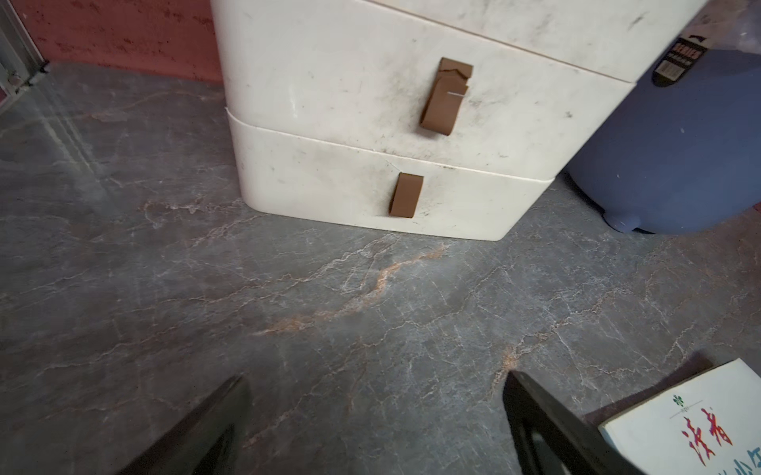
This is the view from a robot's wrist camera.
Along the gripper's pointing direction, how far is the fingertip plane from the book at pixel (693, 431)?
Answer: ~55 mm
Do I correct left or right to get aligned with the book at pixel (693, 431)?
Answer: Right
